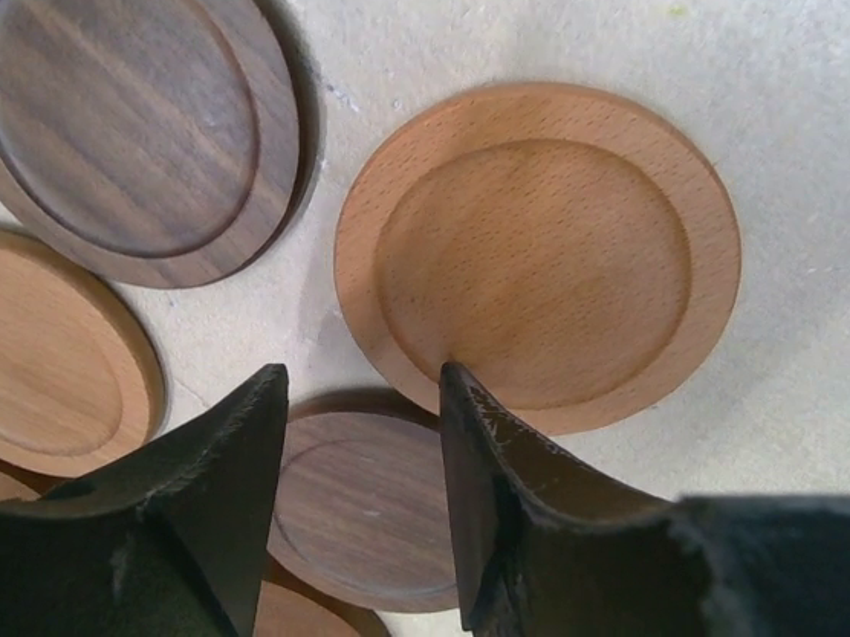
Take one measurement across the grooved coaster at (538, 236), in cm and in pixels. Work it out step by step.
True size ≈ 8.8 cm
Edges: (341, 218), (735, 291)
Size in pixels = √((735 − 341)² + (291 − 218)²) = 401 px
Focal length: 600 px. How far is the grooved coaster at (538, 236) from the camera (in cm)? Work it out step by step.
Distance = focal length × true size ÷ size in pixels = 600 × 8.8 ÷ 401 = 13.2 cm
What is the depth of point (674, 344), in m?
0.135
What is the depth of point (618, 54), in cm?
11.4
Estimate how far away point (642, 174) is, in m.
0.119
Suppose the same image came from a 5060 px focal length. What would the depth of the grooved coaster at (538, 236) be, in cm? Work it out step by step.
Distance = focal length × true size ÷ size in pixels = 5060 × 8.8 ÷ 401 = 111.0 cm
